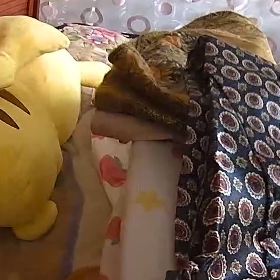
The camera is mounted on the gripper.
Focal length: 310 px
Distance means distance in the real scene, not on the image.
A straight line from the point at column 47, row 97 to the point at column 105, row 77 would be 268 mm long.
From the viewpoint of this photo, the point at column 47, row 97 is 482 mm away.
The depth at the point at column 60, row 240 is 438 mm.
The nearer to the camera, of the point at column 254, row 175 and the point at column 267, row 257, is the point at column 267, row 257.
